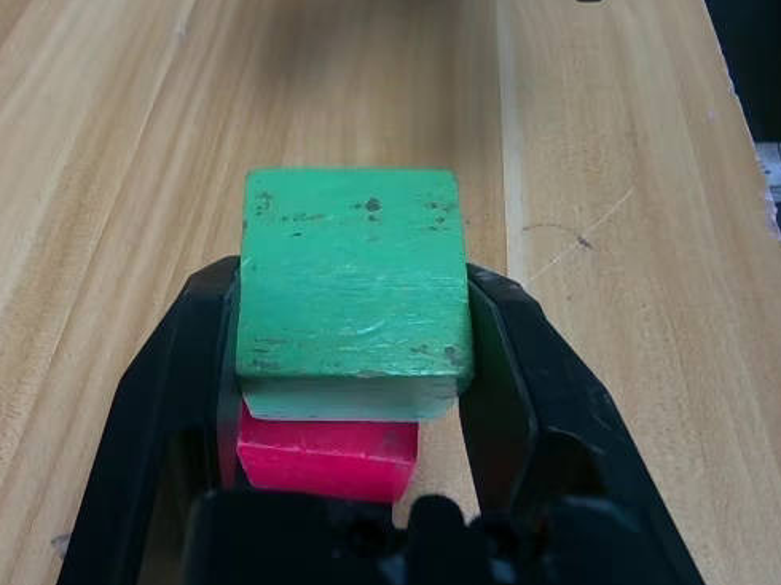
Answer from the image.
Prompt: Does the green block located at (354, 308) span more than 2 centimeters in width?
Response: Yes

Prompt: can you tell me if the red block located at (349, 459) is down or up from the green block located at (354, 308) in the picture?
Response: Down

